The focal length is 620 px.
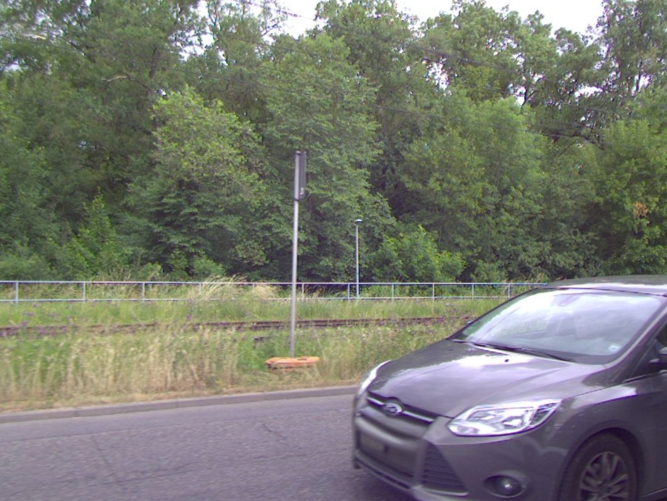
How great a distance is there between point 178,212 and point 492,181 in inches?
858

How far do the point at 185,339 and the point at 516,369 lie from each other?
510 centimetres

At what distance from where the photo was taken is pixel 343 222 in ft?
98.2

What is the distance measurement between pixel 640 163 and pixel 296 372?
33407 mm

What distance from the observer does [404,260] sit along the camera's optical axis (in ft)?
106

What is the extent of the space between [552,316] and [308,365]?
3.87 meters

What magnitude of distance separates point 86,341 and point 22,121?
3534 cm

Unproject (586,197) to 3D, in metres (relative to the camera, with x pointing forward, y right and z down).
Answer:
(36.48, 14.70, -2.93)

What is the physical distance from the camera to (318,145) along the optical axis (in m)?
30.0

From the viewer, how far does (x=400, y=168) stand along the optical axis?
124 feet

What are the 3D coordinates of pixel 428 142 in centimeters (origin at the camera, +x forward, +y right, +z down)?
(3472, 523, -574)

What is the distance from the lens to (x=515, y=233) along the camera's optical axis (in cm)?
3586

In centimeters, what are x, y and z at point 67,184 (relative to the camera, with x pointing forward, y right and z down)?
(3835, -1661, -393)

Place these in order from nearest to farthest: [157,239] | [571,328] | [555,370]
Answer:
[555,370]
[571,328]
[157,239]

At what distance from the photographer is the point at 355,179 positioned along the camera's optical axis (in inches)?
1115

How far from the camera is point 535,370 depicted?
11.8 ft

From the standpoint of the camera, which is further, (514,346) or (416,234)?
(416,234)

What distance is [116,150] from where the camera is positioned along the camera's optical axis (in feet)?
140

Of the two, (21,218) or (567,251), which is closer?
(21,218)

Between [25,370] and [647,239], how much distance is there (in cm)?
3938

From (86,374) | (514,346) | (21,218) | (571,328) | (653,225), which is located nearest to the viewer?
(514,346)

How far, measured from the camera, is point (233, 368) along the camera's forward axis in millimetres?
7676

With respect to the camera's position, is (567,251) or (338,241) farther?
(567,251)
